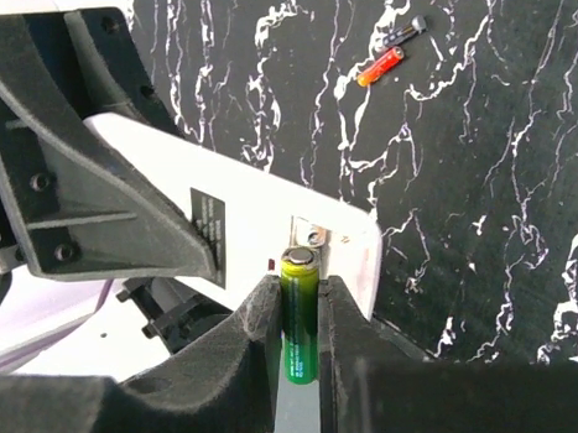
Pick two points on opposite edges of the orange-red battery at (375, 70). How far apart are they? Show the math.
True size ≈ 4.2 cm
Edge pixels: (359, 83), (401, 50)
Size in pixels = √((401 − 359)² + (83 − 50)²) = 53 px
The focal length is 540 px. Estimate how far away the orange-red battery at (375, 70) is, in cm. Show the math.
Depth = focal length × true size / size in pixels = 540 × 4.2 / 53 = 42.8 cm
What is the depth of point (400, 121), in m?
0.411
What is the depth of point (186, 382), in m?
0.075
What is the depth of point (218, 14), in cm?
52.6
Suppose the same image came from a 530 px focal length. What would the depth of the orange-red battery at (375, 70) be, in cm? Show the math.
Depth = focal length × true size / size in pixels = 530 × 4.2 / 53 = 42.0 cm
